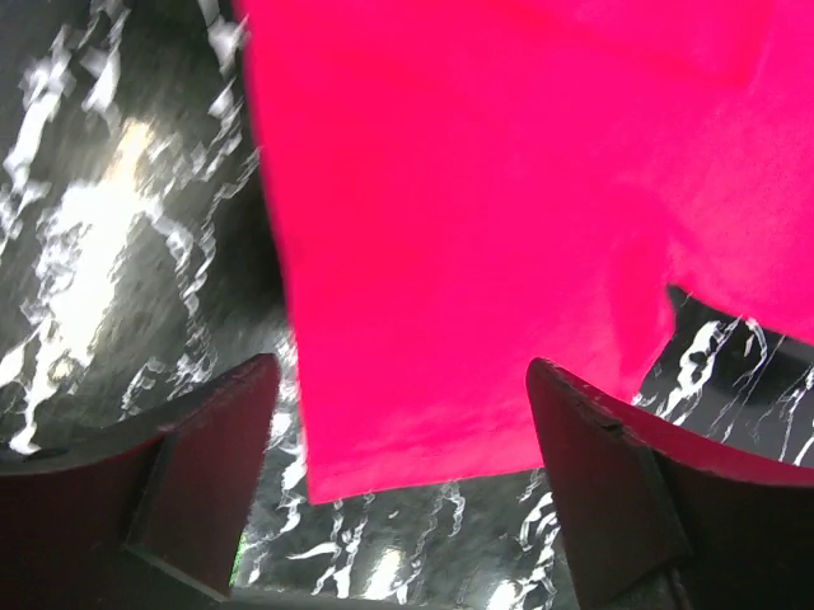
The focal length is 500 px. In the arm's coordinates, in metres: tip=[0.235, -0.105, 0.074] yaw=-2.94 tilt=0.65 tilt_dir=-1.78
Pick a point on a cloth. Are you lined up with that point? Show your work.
Cloth: at (496, 174)
Going straight down, the gripper lands at: (358, 314)
Gap right in the picture ≈ 0.060 m
Gap up in the picture ≈ 0.057 m
Picture right, in the arm's axes = (cos(yaw), sin(yaw)) = (cos(-2.94), sin(-2.94)) = (-0.980, -0.200)
Picture up, in the arm's axes = (-sin(yaw), cos(yaw)) = (0.200, -0.980)
Move = gap right × picture right + gap up × picture up = 0.060 × (-0.980, -0.200) + 0.057 × (0.200, -0.980) = (-0.047, -0.068) m
New position = tip + move = (0.235, -0.105) + (-0.047, -0.068) = (0.188, -0.173) m
Distance to move = √((-0.047)² + (-0.068)²) = 0.083 m
Lined up (within 0.02 m)? 0.083 ≥ 0.02, so no
